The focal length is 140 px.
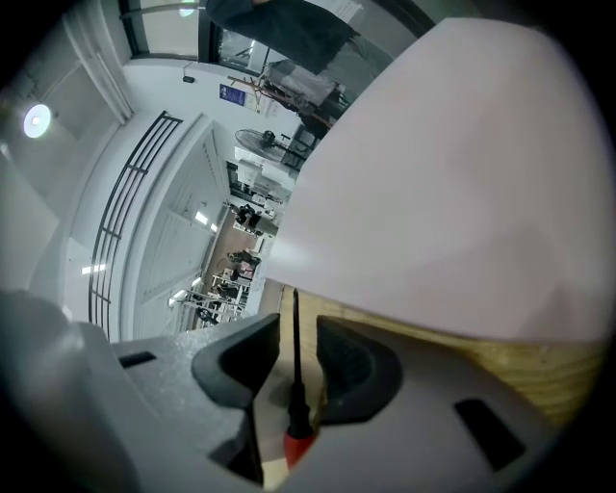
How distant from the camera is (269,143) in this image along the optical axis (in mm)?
1583

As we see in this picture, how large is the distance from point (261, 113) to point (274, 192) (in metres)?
1.830

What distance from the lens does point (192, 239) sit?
4077 mm

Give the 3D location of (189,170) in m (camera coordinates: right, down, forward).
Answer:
(-2.507, -1.697, 2.595)

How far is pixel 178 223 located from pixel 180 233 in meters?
0.361

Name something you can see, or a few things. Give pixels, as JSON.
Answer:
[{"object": "screwdriver", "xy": [295, 386]}]

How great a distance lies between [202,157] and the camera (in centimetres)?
285.9

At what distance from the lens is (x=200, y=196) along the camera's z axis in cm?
369.9

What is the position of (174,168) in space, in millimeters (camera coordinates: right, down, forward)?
(-2103, -1308, 1805)

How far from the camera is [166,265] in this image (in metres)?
2.877

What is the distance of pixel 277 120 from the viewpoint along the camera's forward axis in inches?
74.81

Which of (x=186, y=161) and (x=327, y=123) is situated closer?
(x=327, y=123)

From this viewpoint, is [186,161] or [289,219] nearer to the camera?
[289,219]

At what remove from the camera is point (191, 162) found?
6.923ft

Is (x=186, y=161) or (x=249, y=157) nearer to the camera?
(x=186, y=161)

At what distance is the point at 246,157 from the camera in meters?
2.537

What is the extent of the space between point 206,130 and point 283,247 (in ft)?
10.905

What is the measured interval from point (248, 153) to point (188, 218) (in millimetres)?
2544
